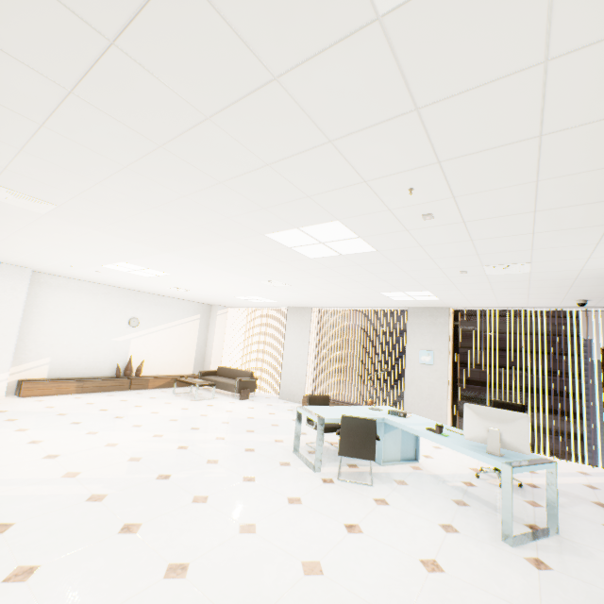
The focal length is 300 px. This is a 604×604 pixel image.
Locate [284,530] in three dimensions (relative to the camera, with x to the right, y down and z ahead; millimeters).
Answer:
(-169, 2217, 2926)

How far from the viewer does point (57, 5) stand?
1168mm

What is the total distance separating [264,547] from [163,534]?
918mm

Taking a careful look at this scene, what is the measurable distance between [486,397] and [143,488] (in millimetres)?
62853

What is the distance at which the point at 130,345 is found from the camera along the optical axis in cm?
936

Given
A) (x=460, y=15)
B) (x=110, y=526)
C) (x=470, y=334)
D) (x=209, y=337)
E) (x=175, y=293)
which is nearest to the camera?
(x=460, y=15)

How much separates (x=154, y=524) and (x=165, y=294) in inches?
316

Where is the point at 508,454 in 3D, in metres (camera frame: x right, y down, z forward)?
(2.39, 1.77, 3.50)

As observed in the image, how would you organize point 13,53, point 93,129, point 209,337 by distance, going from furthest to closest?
1. point 209,337
2. point 93,129
3. point 13,53

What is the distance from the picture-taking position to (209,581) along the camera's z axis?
2.24 meters

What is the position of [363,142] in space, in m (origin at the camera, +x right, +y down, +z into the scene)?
(0.37, -0.94, 1.79)

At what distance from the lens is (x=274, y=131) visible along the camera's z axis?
69.3 inches

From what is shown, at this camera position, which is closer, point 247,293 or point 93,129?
point 93,129

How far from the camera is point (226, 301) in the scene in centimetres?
1018

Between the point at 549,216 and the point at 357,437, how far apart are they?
130 inches

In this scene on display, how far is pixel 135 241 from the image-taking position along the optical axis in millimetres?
4184

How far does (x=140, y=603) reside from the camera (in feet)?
6.59

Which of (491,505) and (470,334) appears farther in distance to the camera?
(470,334)

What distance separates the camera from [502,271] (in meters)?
4.04

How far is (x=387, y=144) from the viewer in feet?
5.86

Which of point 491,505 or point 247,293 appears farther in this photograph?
point 247,293

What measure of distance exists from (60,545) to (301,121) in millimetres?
3660

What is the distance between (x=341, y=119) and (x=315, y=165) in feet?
1.49
